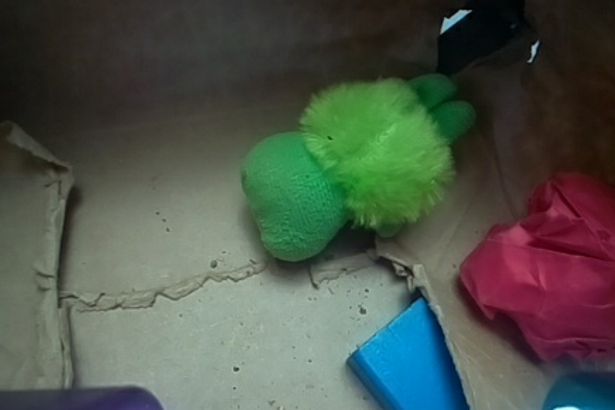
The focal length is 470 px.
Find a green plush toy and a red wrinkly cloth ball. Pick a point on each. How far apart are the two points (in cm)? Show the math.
Green plush toy: at (366, 161), depth ~ 12.8 cm
Red wrinkly cloth ball: at (587, 291), depth ~ 12.0 cm
Offset in the image plane ~ 6.7 cm
Depth offset = 12.8 - 12.0 = 0.8 cm
Distance = sqrt(offset in the image plane**2 + depth offset**2) = sqrt(6.7**2 + 0.8**2) = 6.7 cm
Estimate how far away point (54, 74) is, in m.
0.151
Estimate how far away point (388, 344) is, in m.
0.139
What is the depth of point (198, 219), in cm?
15.7
